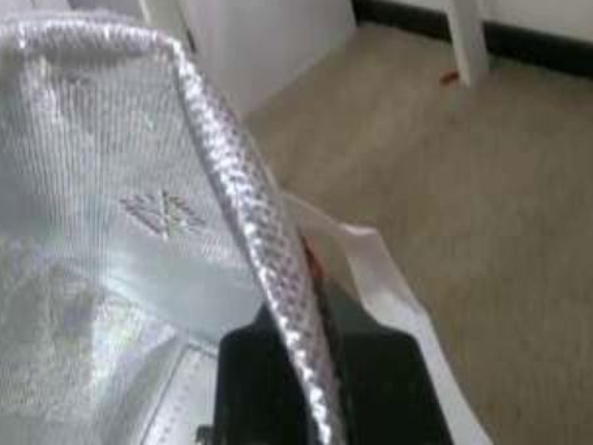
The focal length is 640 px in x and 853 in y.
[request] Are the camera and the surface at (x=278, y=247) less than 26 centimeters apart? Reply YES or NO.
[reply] YES
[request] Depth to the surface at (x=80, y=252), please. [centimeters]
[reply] That's 20.1 centimeters.
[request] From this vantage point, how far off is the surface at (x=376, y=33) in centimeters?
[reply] The surface at (x=376, y=33) sits about 153.9 centimeters away.
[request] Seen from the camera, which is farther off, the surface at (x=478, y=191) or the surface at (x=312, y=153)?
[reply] The farther one is the surface at (x=312, y=153).
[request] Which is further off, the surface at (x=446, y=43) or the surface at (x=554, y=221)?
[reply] That's the surface at (x=446, y=43).
